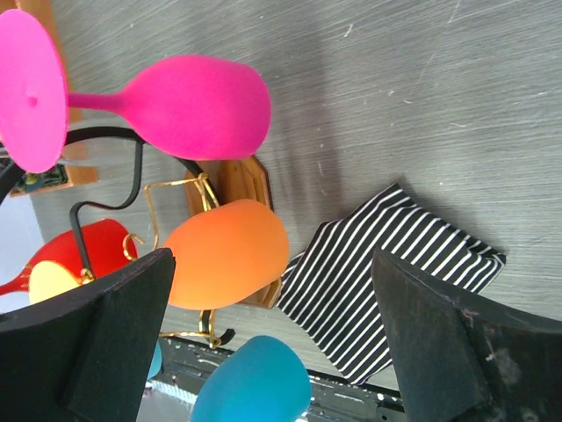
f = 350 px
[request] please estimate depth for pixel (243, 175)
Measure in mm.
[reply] 421 mm
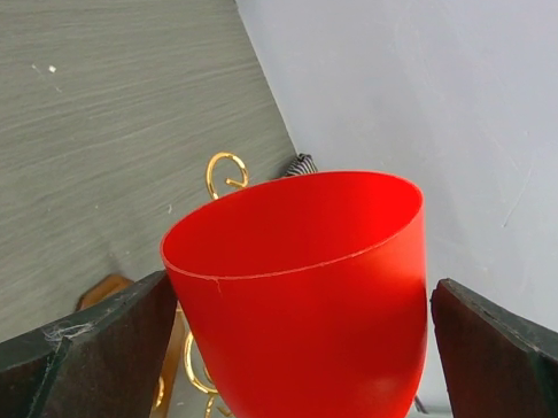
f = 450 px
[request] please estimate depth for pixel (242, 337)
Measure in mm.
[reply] 115 mm
